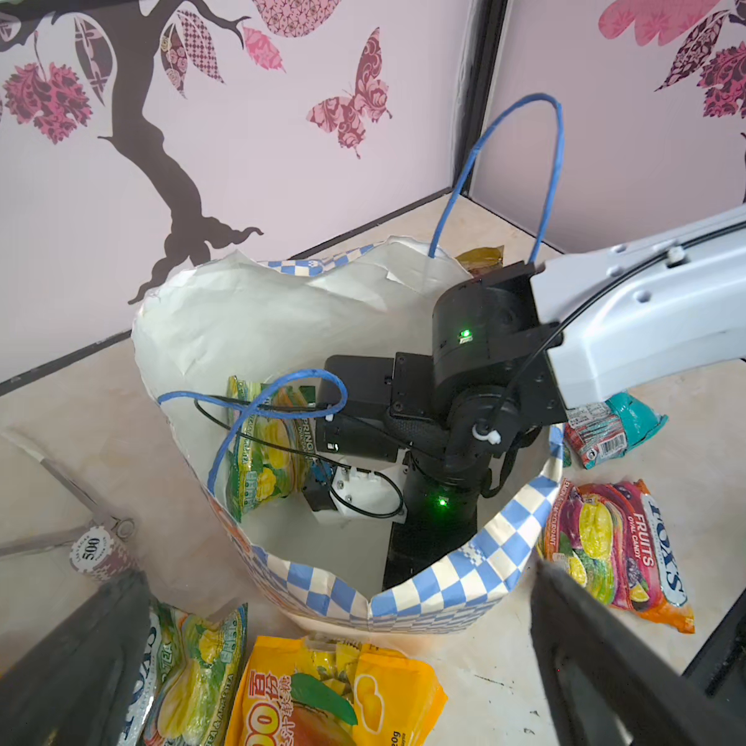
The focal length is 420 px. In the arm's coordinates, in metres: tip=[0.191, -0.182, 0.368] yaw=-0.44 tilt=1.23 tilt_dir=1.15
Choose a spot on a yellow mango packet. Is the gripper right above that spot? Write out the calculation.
Yellow mango packet: at (321, 692)
Where the gripper would land: (352, 720)
Gap right in the image ≈ -0.023 m
Gap up in the image ≈ 0.016 m
Image right, in the arm's axes = (cos(yaw), sin(yaw)) = (cos(-0.44), sin(-0.44)) = (0.905, -0.426)
Image up, in the arm's axes = (-sin(yaw), cos(yaw)) = (0.426, 0.905)
Move = gap right · image right + gap up · image up = -0.023 · (0.905, -0.426) + 0.016 · (0.426, 0.905) = (-0.014, 0.024) m
Goal = tip + move = (0.191, -0.182) + (-0.014, 0.024) = (0.177, -0.158) m
Distance to move = √((-0.014)² + 0.024²) = 0.028 m
Lined up (within 0.02 m)? 0.028 ≥ 0.02, so no
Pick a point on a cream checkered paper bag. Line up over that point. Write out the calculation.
Cream checkered paper bag: at (250, 322)
Where the gripper would land: (352, 720)
Gap right in the image ≈ -0.088 m
Gap up in the image ≈ 0.278 m
Image right, in the arm's axes = (cos(yaw), sin(yaw)) = (cos(-0.44), sin(-0.44)) = (0.905, -0.426)
Image up, in the arm's axes = (-sin(yaw), cos(yaw)) = (0.426, 0.905)
Move = gap right · image right + gap up · image up = -0.088 · (0.905, -0.426) + 0.278 · (0.426, 0.905) = (0.039, 0.289) m
Goal = tip + move = (0.191, -0.182) + (0.039, 0.289) = (0.230, 0.107) m
Distance to move = √(0.039² + 0.289²) = 0.292 m
Lined up to begin with (within 0.02 m)? 0.292 ≥ 0.02, so no
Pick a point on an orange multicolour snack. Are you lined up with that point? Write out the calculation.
Orange multicolour snack: at (603, 537)
Where the gripper would land: (352, 720)
Gap right in the image ≈ 0.249 m
Gap up in the image ≈ 0.131 m
Image right, in the arm's axes = (cos(yaw), sin(yaw)) = (cos(-0.44), sin(-0.44)) = (0.905, -0.426)
Image up, in the arm's axes = (-sin(yaw), cos(yaw)) = (0.426, 0.905)
Move = gap right · image right + gap up · image up = 0.249 · (0.905, -0.426) + 0.131 · (0.426, 0.905) = (0.281, 0.012) m
Goal = tip + move = (0.191, -0.182) + (0.281, 0.012) = (0.472, -0.170) m
Distance to move = √(0.281² + 0.012²) = 0.281 m
Lined up (within 0.02 m)? 0.281 ≥ 0.02, so no
